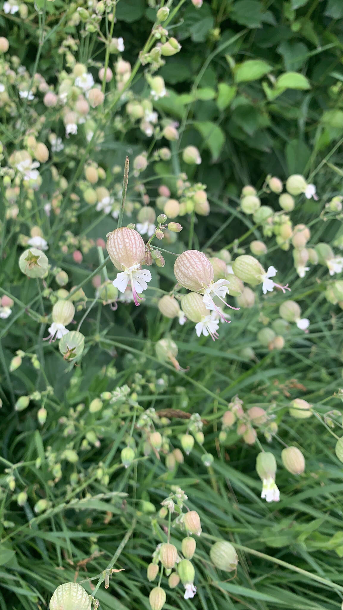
(1) What's the actual width across the drooping seed capsule at [193, 270], in m?
Solution: 0.014
(2) Measure the width of the white flower at [134, 280] from the image. Measure in m.
Solution: 0.014
(3) distance from camera to the drooping seed capsule at [193, 270], in m?
Solution: 0.213
(4) What's the depth of the white flower at [134, 280] in this frame, in m?
Solution: 0.211
(5) What's the camera's distance to the slender stem at [124, 191], in m?
Solution: 0.190
(6) I'd like the distance from the camera to the broad green leaf at [211, 136]. Measure in m.
Solution: 0.413
